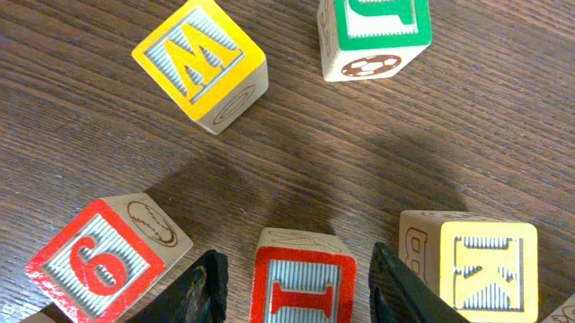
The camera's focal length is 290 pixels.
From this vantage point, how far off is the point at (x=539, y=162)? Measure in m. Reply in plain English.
The camera sees the point at (x=539, y=162) at a depth of 0.122 meters.

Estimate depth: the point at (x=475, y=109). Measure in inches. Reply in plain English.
The point at (x=475, y=109) sits 4.8 inches from the camera.

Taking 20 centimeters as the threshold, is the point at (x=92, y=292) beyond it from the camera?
no

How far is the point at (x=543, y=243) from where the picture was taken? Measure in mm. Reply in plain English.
The camera sees the point at (x=543, y=243) at a depth of 120 millimeters.

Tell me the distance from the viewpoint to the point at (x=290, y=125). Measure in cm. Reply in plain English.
The point at (x=290, y=125) sits 12.0 centimeters from the camera.

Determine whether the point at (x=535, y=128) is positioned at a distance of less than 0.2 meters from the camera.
yes

